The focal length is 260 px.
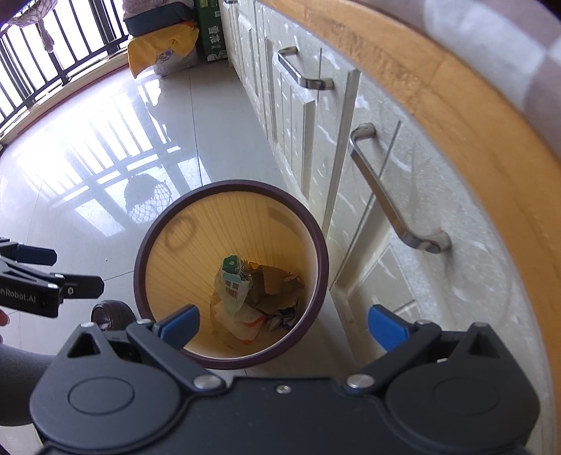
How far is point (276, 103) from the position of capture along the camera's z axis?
426 millimetres

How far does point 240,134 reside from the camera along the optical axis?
0.771 m

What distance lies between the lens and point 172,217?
342mm

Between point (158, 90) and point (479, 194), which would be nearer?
point (479, 194)

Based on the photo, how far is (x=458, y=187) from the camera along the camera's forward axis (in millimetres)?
108

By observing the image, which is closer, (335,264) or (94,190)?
(335,264)

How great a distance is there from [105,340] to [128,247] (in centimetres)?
65.4

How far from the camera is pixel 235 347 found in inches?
19.18

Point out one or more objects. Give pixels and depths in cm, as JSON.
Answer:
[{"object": "small dark wheel", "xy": [112, 313], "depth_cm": 45.4}, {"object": "wrapper", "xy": [231, 284], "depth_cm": 45.4}]

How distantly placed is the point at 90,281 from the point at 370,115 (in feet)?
0.806

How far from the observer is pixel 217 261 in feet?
1.561

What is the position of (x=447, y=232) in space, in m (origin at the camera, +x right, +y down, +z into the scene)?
(0.091, -0.006, 0.127)

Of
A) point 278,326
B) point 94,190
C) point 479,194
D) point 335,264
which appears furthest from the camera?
point 94,190

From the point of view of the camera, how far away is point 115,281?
0.566 meters

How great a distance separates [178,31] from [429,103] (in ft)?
4.100

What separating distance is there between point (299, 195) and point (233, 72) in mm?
868

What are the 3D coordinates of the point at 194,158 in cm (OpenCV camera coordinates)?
(-28.1, -25.7, 73.5)

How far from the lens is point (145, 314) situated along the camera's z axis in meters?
0.276
